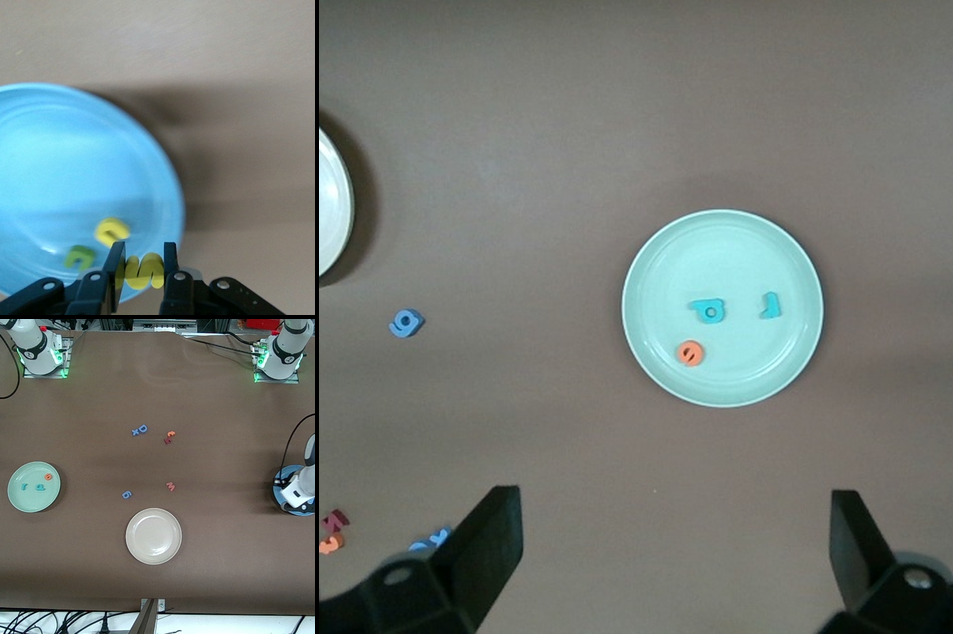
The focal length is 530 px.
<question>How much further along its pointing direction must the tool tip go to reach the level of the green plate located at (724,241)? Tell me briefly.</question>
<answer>Still 0.373 m.</answer>
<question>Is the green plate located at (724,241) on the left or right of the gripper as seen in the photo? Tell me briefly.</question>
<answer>Right, judging by the image.</answer>
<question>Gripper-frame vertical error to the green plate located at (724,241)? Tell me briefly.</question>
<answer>That's 0.085 m up, gripper frame.</answer>
